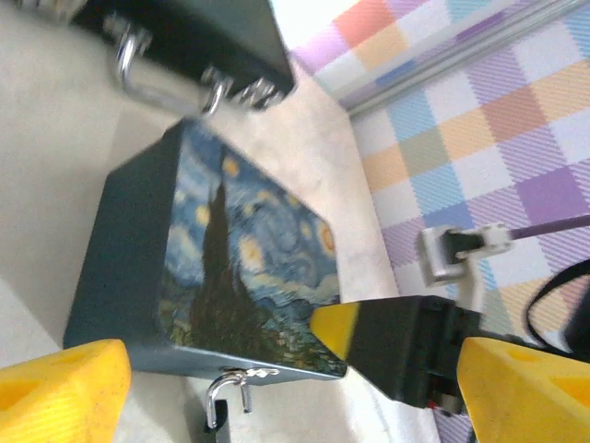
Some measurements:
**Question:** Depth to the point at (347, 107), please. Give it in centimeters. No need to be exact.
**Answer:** 84 centimeters

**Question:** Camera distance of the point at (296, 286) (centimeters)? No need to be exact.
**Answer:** 24 centimeters

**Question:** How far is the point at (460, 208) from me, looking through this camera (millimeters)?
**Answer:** 715 millimeters

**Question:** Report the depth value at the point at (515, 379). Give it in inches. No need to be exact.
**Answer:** 3 inches

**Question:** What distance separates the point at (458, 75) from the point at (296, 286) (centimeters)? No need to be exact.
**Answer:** 72 centimeters

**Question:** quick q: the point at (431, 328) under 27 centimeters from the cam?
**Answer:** yes

